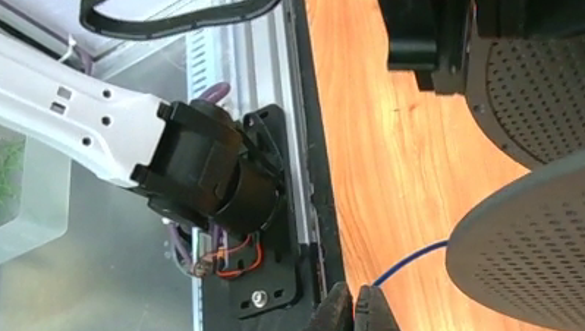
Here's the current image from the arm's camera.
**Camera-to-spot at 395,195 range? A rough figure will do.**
About 51cm.

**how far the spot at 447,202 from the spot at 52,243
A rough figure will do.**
About 48cm.

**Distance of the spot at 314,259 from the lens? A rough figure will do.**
About 54cm.

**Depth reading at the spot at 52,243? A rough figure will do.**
About 75cm.

